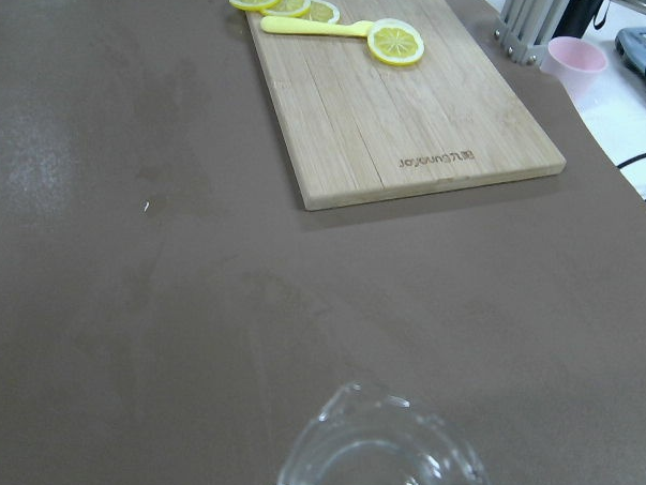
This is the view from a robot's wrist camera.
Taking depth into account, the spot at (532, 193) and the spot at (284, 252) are 22.8 cm apart.
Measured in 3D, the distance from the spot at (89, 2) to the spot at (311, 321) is 46.2 cm.
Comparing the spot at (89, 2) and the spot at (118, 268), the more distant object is the spot at (89, 2).
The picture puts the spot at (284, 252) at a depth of 37.4 cm.
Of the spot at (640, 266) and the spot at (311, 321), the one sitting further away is the spot at (640, 266).
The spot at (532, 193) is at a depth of 43.4 cm.
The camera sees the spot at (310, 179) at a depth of 39.9 cm.
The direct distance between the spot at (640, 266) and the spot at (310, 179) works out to 27.5 cm.
